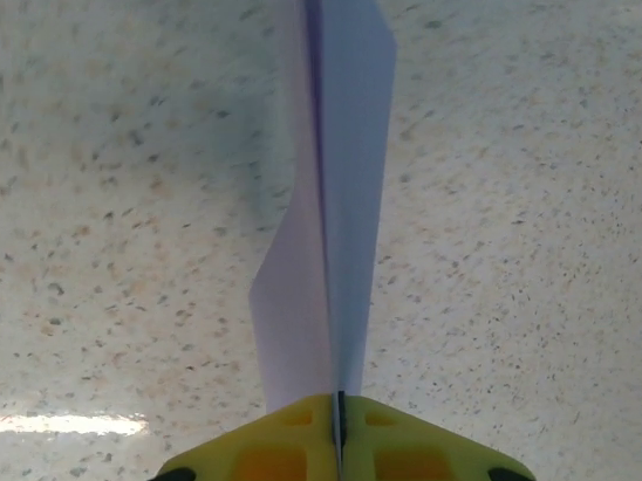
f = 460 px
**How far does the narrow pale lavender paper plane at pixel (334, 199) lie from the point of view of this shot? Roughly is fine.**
Around 18 cm

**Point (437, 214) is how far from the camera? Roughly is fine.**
Around 20 cm

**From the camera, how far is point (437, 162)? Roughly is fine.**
Around 20 cm

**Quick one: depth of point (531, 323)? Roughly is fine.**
Around 25 cm

